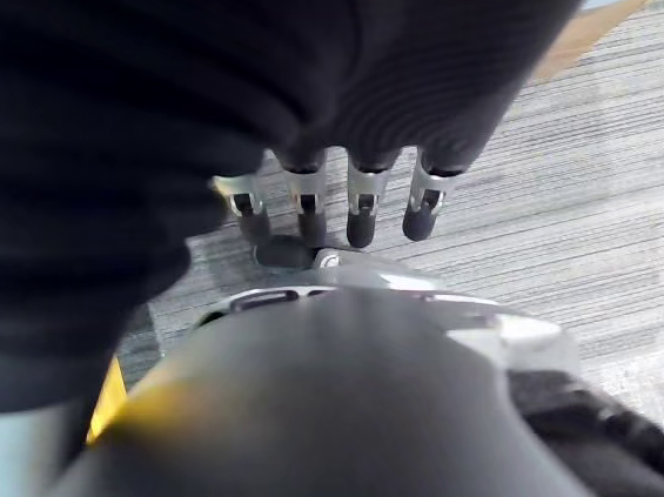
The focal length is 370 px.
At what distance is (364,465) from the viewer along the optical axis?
69 mm

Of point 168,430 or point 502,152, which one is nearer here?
point 168,430

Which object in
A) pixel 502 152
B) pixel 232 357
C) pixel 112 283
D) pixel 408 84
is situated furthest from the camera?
pixel 502 152

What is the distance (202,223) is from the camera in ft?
0.244

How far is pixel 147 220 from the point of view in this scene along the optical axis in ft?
0.201

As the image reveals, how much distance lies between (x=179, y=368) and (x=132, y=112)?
2.82 inches

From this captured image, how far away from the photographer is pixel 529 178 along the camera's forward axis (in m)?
0.600

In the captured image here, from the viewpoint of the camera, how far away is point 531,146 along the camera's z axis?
600 millimetres

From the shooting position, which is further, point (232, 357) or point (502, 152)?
point (502, 152)

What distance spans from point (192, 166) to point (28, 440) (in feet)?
0.202

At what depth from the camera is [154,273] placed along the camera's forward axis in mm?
68

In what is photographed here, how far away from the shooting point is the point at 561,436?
8.0 cm

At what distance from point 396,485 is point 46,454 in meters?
0.068

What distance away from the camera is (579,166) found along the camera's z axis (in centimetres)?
60.2

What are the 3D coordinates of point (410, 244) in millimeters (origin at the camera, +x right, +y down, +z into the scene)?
(127, -5, 600)

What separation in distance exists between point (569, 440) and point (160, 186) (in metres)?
0.097

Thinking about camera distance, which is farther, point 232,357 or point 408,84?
point 232,357

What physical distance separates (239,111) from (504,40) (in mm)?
50

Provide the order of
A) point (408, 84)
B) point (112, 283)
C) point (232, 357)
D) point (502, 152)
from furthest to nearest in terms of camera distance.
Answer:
point (502, 152)
point (232, 357)
point (408, 84)
point (112, 283)

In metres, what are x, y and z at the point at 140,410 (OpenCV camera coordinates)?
(-0.041, 0.035, 0.078)

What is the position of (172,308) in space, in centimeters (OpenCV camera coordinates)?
(-25.9, 9.8, 59.4)

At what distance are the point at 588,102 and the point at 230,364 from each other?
710mm

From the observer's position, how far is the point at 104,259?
0.191 feet
